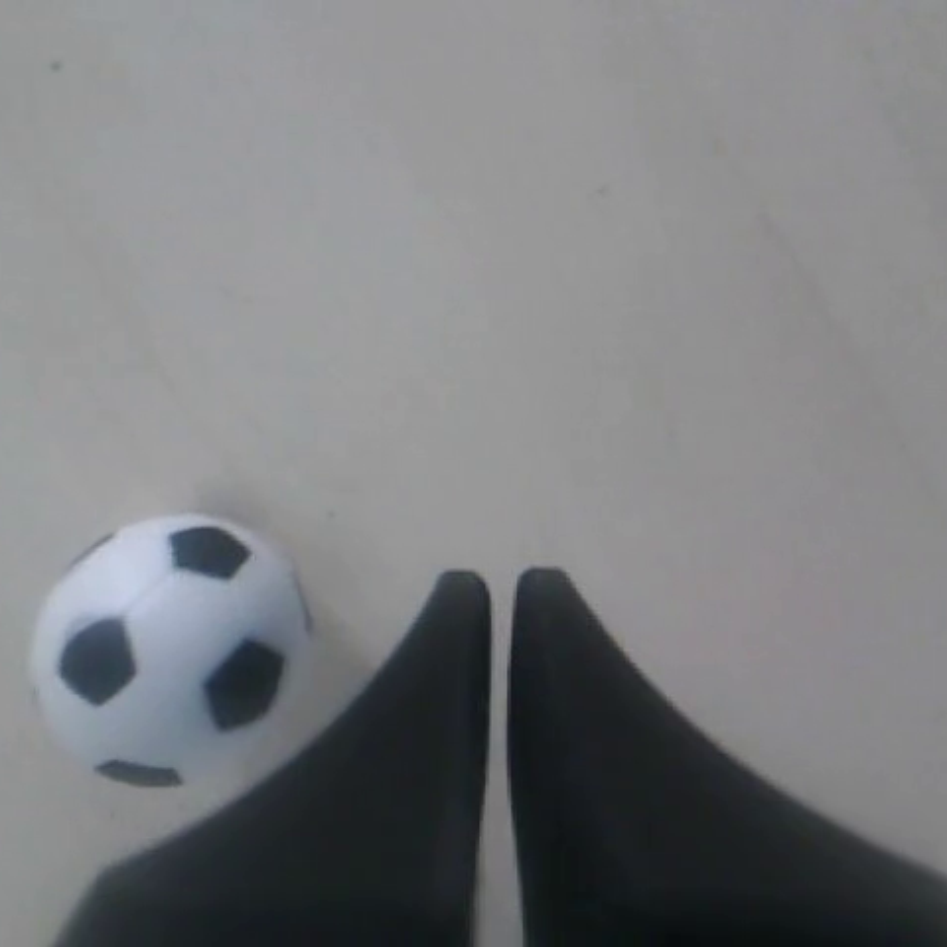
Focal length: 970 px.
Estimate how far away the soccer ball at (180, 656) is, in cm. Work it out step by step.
True span ≈ 3.1 cm
Endpoints: (68, 572), (264, 719)
Span in the image = √((264 - 68)² + (719 - 572)²) = 245 px
Distance from the camera = focal length · true span / span in the image = 970 · 3.1 / 245 = 12.3 cm
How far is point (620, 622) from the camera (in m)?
0.14
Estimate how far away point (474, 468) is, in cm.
13.9
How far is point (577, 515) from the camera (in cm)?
13.9
